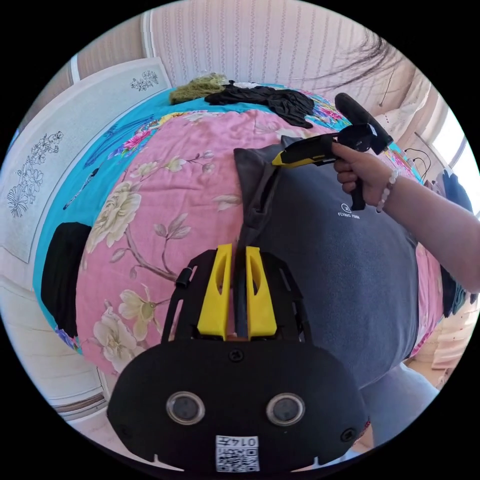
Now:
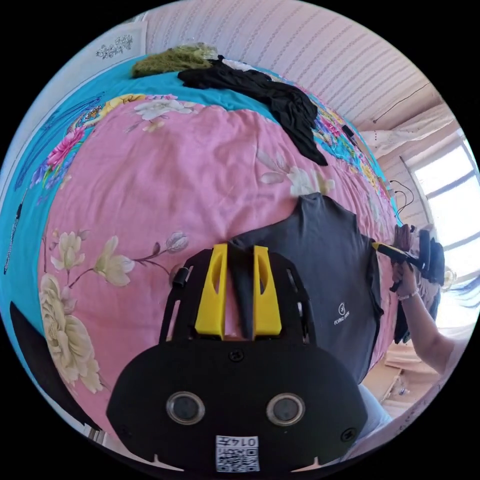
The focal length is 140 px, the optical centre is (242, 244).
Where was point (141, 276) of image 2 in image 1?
[188, 166]
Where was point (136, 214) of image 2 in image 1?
[190, 148]
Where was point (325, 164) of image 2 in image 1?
[312, 127]
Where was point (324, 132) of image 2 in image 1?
[321, 116]
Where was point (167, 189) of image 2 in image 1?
[206, 139]
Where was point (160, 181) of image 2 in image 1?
[202, 137]
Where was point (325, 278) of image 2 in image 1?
[314, 177]
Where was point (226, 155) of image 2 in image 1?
[237, 128]
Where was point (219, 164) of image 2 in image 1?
[232, 131]
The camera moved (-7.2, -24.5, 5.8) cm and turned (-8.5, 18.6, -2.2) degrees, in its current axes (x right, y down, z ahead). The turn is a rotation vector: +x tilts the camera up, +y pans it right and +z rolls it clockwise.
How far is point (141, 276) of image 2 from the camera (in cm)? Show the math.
In image 1: (188, 166)
Lens distortion: too large to triangulate
Depth by eye ≈ 13.1 cm
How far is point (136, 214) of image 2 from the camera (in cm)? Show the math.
In image 1: (190, 148)
Lens distortion: too large to triangulate
Depth by eye ≈ 13.7 cm
